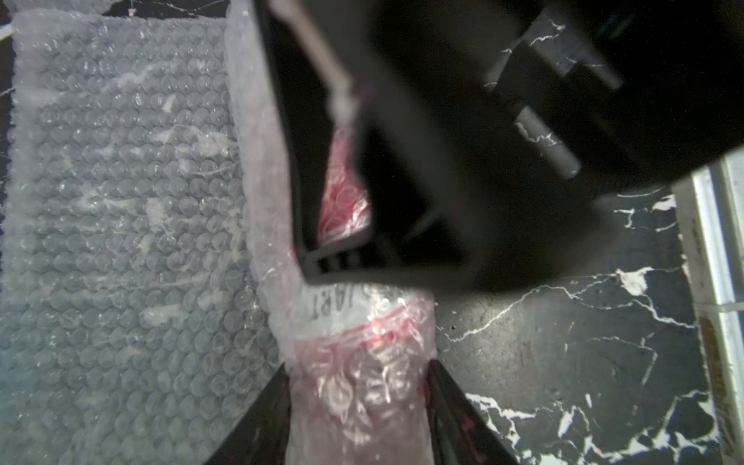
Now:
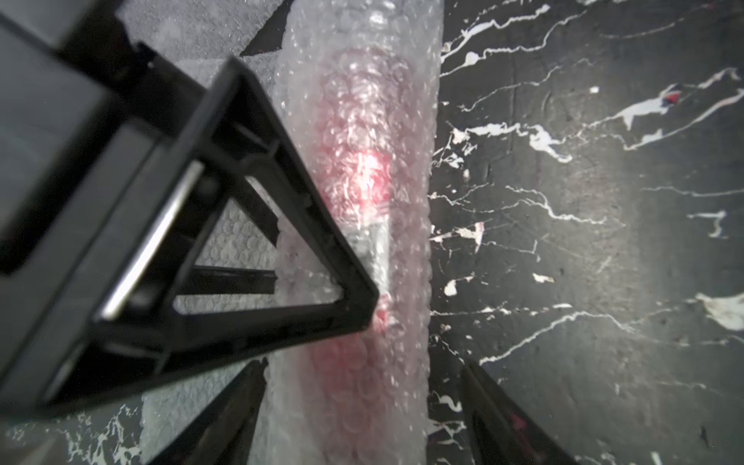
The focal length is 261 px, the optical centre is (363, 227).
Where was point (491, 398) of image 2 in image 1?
on the gripper
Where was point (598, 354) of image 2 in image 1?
[556, 319]
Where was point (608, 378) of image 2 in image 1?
[562, 338]
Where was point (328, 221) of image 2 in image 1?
moved
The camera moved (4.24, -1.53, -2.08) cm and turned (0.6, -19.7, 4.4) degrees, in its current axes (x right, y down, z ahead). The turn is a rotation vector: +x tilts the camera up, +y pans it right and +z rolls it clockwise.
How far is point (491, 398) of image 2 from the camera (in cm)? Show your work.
In image 1: it moves with the camera, so can't triangulate
Depth by eye ≈ 7.9 cm
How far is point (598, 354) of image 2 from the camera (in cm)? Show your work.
In image 1: (556, 319)
Lens distortion: small
Corrected for the turn = (556, 319) rotated by (-0.6, 19.7, -4.4) degrees = (766, 338)
Shift in x = 766 - 598 = 168 px
Pixels from centre = 766 - 363 = 403 px
Depth = (focal length * move right - pixels from centre * move ahead) / shift = (261 * 4.24 - 403 * (-2.08)) / 168 = (1106.64 - (-838.24)) / 168 = 1944.88 / 168 = 11.6 cm
